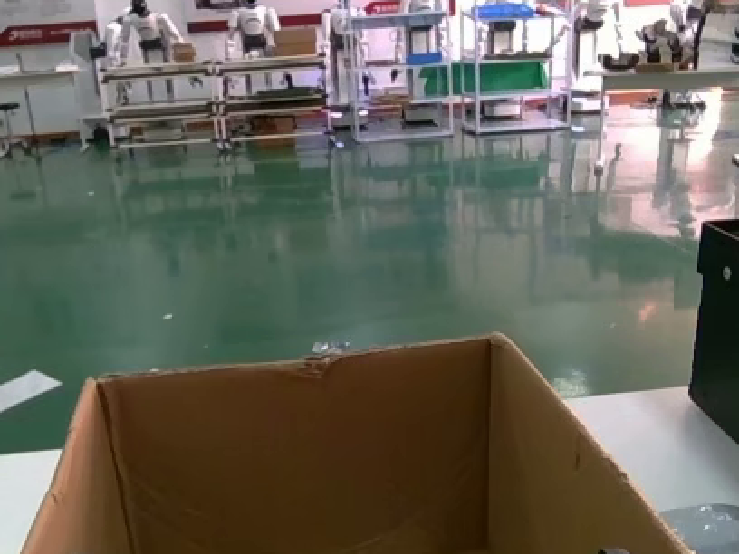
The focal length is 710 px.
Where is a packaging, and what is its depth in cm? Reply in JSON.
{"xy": [368, 525], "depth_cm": 46.5}
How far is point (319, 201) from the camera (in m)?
4.755
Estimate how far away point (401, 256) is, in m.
3.704
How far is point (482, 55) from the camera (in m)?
6.293
